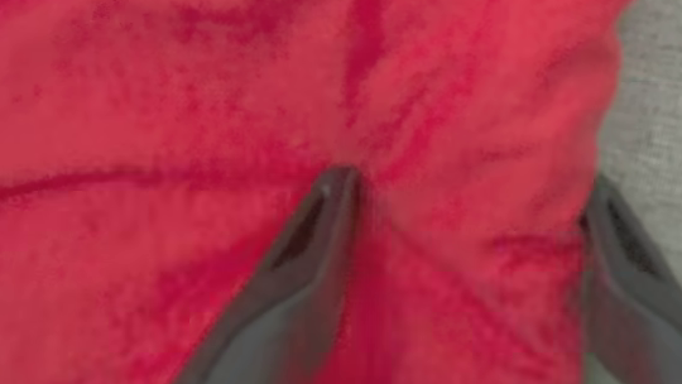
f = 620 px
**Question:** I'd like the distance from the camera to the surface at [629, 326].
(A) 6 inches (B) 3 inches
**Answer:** (B)

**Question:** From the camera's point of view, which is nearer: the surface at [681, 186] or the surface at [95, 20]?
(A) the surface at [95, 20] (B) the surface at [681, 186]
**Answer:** (B)

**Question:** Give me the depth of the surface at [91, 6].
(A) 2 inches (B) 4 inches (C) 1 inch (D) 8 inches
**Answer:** (B)

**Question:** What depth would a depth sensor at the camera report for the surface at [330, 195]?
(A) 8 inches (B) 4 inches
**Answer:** (B)

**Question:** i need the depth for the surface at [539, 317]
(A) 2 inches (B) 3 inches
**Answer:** (B)

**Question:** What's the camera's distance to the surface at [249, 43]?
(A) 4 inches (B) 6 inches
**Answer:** (A)

